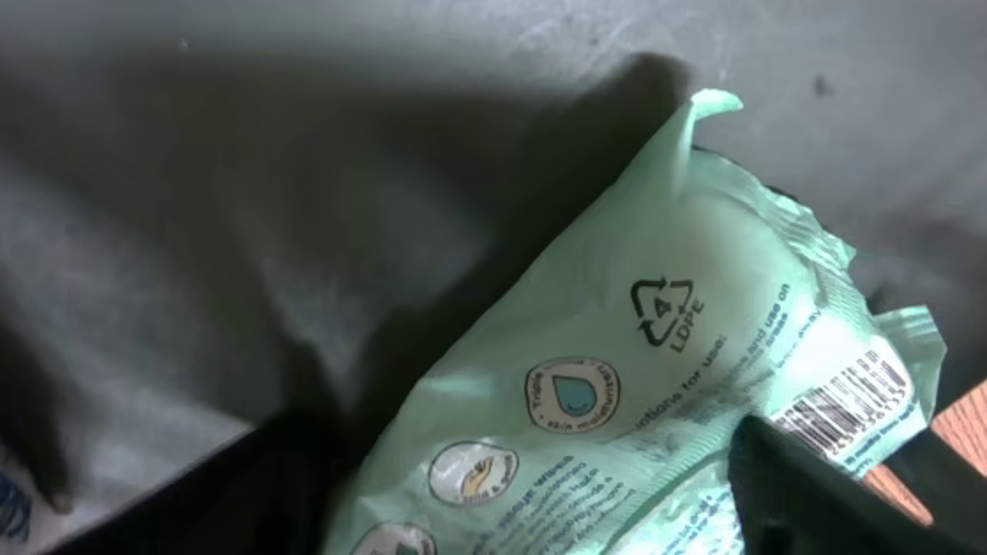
**If the pale green packet at x=684, y=322 started tipping sideways toward the barcode at x=837, y=410, which side of the pale green packet at x=684, y=322, right or left as the camera sees it, would need a brace?**
right

**If the barcode at x=837, y=410 tows the pale green packet at x=684, y=322 behind it, which way is the pair heading in the image, left or right?**
right

